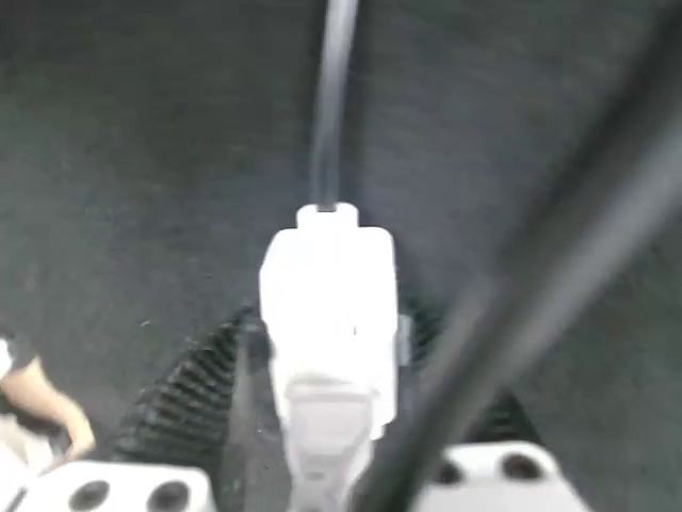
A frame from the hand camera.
Which is nearer to the camera, would you say: the spot at (447, 475) or the white connector seen at (327, 288)?
the spot at (447, 475)
In three-dimensional space, how far apart are the white connector seen at (327, 288) and the spot at (129, 444), in inches?
roughly 2.0in
What is the distance between the camera and the spot at (534, 156), in inches?
roughly 4.0in
